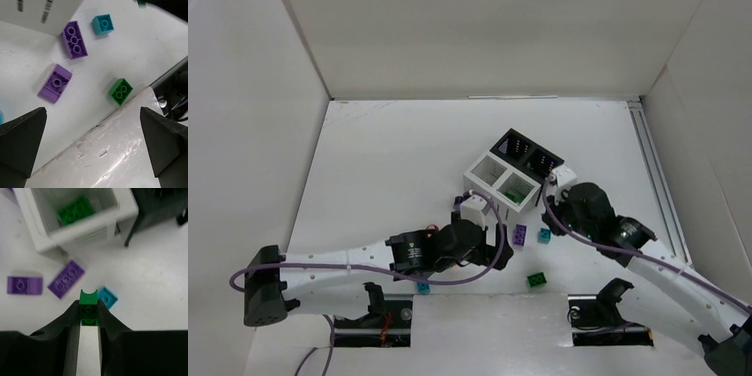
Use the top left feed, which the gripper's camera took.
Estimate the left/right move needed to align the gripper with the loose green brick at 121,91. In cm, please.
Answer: Right: 5.3 centimeters.
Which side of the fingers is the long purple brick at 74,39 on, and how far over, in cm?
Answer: Left: 3.6 centimeters.
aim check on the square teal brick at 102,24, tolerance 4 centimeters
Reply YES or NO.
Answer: YES.
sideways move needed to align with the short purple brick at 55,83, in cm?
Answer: Left: 6.5 centimeters.
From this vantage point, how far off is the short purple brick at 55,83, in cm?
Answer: 26.3 centimeters.
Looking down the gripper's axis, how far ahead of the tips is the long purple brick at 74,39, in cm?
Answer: 16.7 centimeters.
